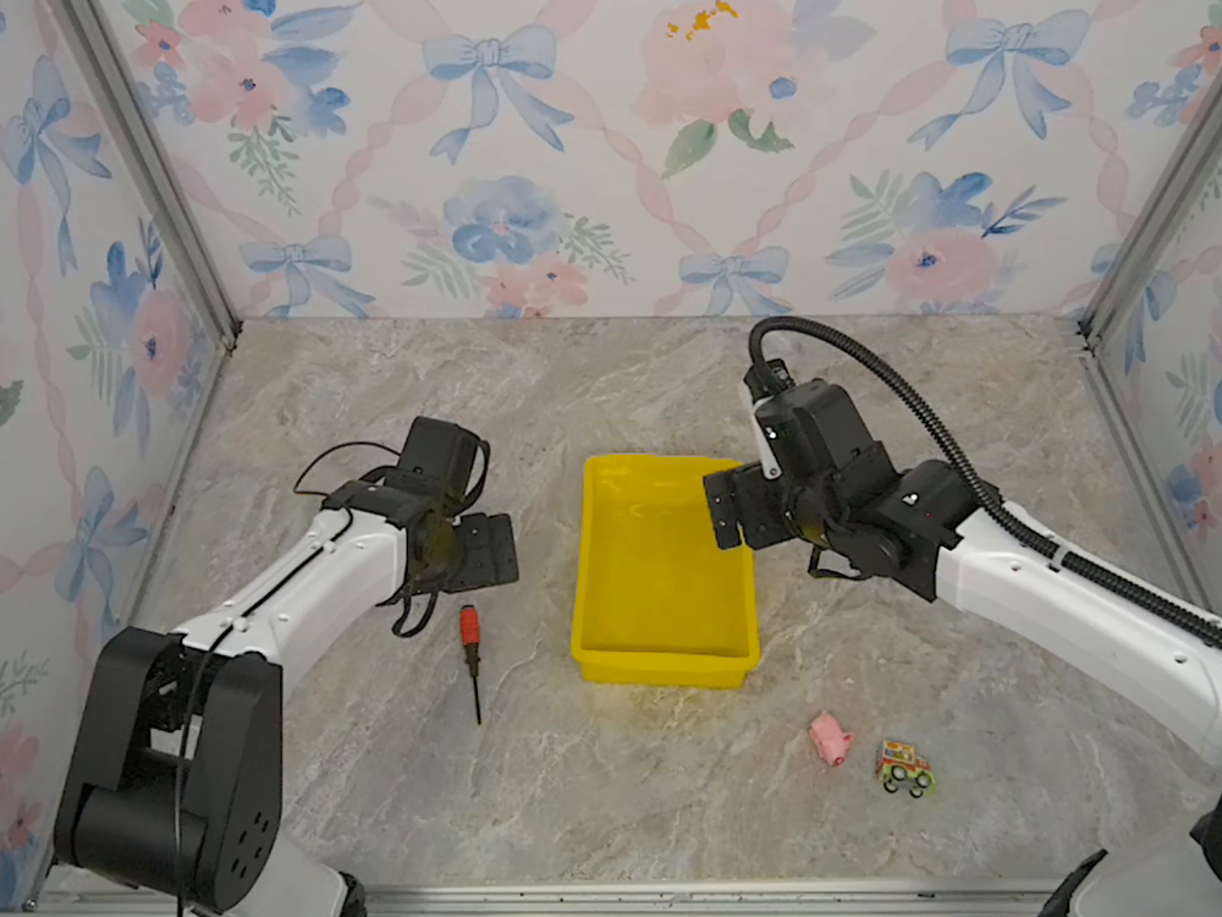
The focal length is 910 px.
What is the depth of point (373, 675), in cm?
92.0
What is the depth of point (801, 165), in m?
1.071
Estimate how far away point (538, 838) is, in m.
0.825
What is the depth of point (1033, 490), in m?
1.060
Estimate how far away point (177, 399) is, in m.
1.164
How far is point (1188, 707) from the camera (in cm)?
46.4
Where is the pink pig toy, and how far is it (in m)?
(826, 734), 0.860 m
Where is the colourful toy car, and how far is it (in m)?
(897, 766), 0.840 m
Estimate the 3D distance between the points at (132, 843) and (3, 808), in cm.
49.8
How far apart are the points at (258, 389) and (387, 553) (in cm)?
62.6
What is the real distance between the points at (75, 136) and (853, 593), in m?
0.939
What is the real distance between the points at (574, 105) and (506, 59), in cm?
8.9
